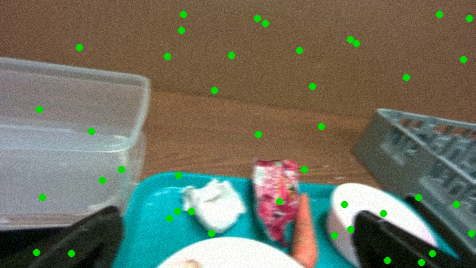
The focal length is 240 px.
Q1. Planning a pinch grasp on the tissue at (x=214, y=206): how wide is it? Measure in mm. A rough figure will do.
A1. 58 millimetres

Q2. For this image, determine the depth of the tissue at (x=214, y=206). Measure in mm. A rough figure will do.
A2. 278 millimetres

